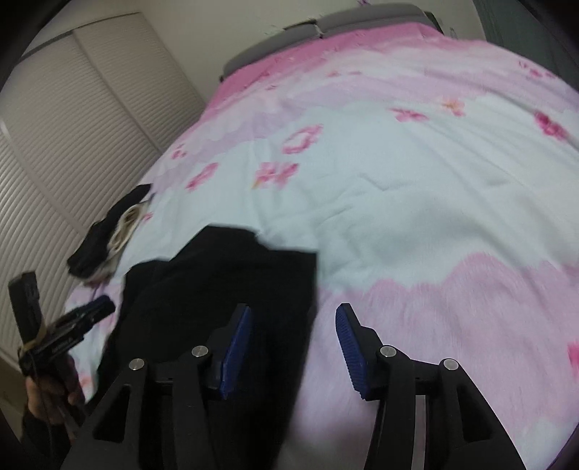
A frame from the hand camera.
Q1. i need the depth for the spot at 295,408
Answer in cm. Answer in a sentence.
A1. The distance between the lens and the spot at 295,408 is 12.1cm.

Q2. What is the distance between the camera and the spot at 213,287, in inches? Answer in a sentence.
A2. The camera sees the spot at 213,287 at a depth of 7.4in.

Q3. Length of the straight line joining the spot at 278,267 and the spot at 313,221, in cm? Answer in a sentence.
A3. As the crow flies, the spot at 278,267 to the spot at 313,221 is 5.2cm.

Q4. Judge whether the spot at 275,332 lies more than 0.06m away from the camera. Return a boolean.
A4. True

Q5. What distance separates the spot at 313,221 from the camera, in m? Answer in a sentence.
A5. The spot at 313,221 has a depth from the camera of 0.198m.

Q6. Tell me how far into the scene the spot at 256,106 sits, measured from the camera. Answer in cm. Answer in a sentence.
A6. From the viewpoint of this photo, the spot at 256,106 is 48.9cm away.

